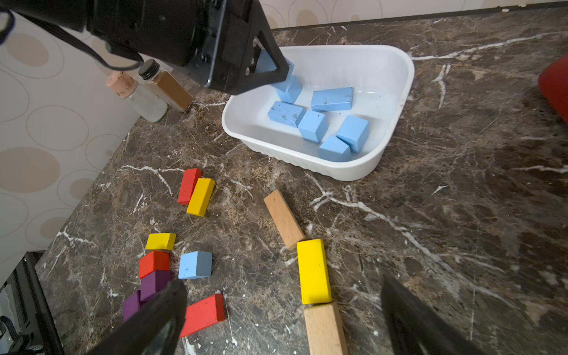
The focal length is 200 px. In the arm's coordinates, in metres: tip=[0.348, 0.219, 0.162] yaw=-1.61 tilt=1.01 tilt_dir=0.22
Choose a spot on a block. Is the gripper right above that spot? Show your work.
Block: at (314, 279)
Going straight down, the gripper lands at: (334, 291)
Gap right in the image ~ -0.018 m
Gap up in the image ~ 0.011 m
Image right, in the arm's axes = (cos(yaw), sin(yaw)) = (cos(-1.61), sin(-1.61)) = (-0.039, -0.999)
Image up, in the arm's axes = (-sin(yaw), cos(yaw)) = (0.999, -0.039)
Move = gap right * image right + gap up * image up = -0.018 * (-0.039, -0.999) + 0.011 * (0.999, -0.039) = (0.012, 0.018) m
Goal = tip + move = (0.348, 0.219) + (0.012, 0.018) = (0.360, 0.237) m
Length of the move = sqrt(0.012**2 + 0.018**2) = 0.022 m
Lined up (within 0.02 m)? 0.022 >= 0.02, so no
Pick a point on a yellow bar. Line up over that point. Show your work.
Yellow bar: at (198, 205)
Going straight down, the gripper lands at: (334, 291)
Gap right in the image ~ -0.206 m
Gap up in the image ~ 0.114 m
Image right, in the arm's axes = (cos(yaw), sin(yaw)) = (cos(-1.61), sin(-1.61)) = (-0.039, -0.999)
Image up, in the arm's axes = (-sin(yaw), cos(yaw)) = (0.999, -0.039)
Move = gap right * image right + gap up * image up = -0.206 * (-0.039, -0.999) + 0.114 * (0.999, -0.039) = (0.122, 0.201) m
Goal = tip + move = (0.348, 0.219) + (0.122, 0.201) = (0.470, 0.420) m
Length of the move = sqrt(0.122**2 + 0.201**2) = 0.235 m
Already lined up (within 0.02 m)? 0.235 >= 0.02, so no
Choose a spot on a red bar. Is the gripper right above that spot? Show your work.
Red bar: at (206, 312)
Going straight down, the gripper lands at: (334, 291)
Gap right in the image ~ -0.159 m
Gap up in the image ~ -0.023 m
Image right, in the arm's axes = (cos(yaw), sin(yaw)) = (cos(-1.61), sin(-1.61)) = (-0.039, -0.999)
Image up, in the arm's axes = (-sin(yaw), cos(yaw)) = (0.999, -0.039)
Move = gap right * image right + gap up * image up = -0.159 * (-0.039, -0.999) + (-0.023) * (0.999, -0.039) = (-0.017, 0.160) m
Goal = tip + move = (0.348, 0.219) + (-0.017, 0.160) = (0.331, 0.379) m
Length of the move = sqrt((-0.017)**2 + 0.160**2) = 0.161 m
Lined up (within 0.02 m)? 0.161 >= 0.02, so no
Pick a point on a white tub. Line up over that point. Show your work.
White tub: at (375, 69)
Going straight down, the gripper lands at: (334, 291)
Gap right in the image ~ 0.088 m
Gap up in the image ~ 0.245 m
Image right, in the arm's axes = (cos(yaw), sin(yaw)) = (cos(-1.61), sin(-1.61)) = (-0.039, -0.999)
Image up, in the arm's axes = (-sin(yaw), cos(yaw)) = (0.999, -0.039)
Move = gap right * image right + gap up * image up = 0.088 * (-0.039, -0.999) + 0.245 * (0.999, -0.039) = (0.241, -0.097) m
Goal = tip + move = (0.348, 0.219) + (0.241, -0.097) = (0.589, 0.122) m
Length of the move = sqrt(0.241**2 + (-0.097)**2) = 0.260 m
Already lined up (within 0.02 m)? 0.260 >= 0.02, so no
